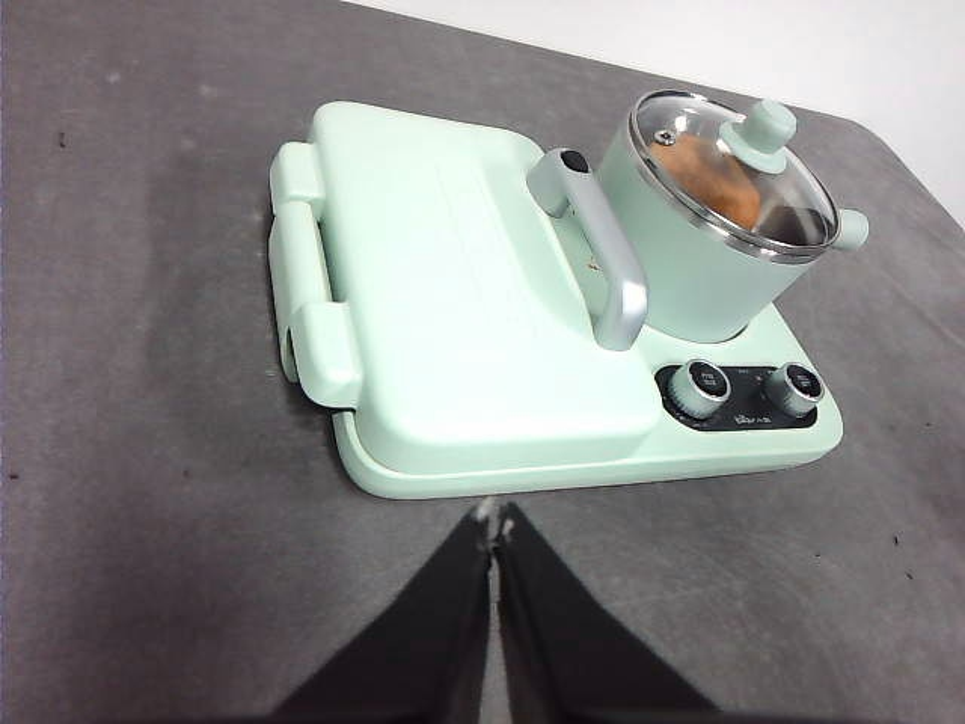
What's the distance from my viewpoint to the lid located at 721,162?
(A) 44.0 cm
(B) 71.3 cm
A
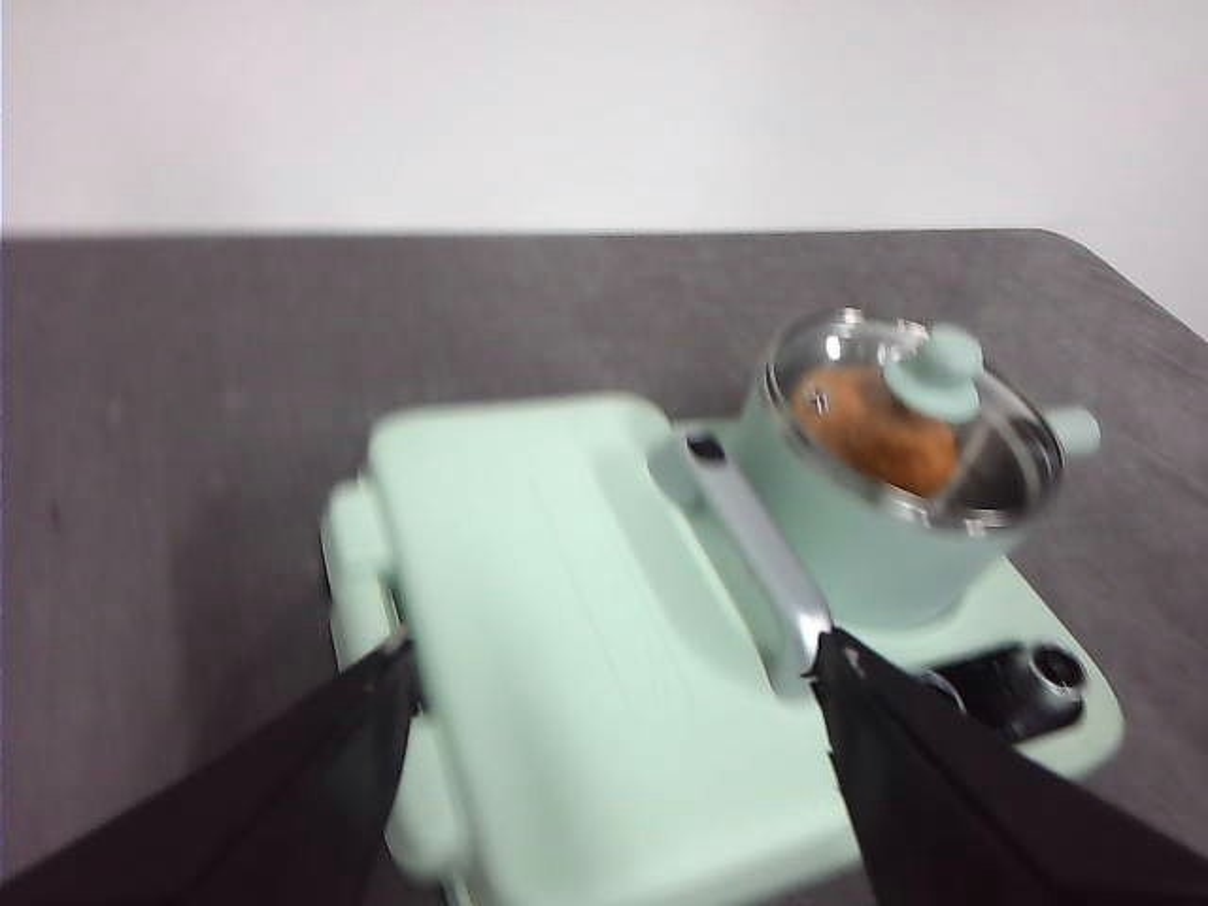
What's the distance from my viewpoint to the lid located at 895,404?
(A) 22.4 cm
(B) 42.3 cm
B
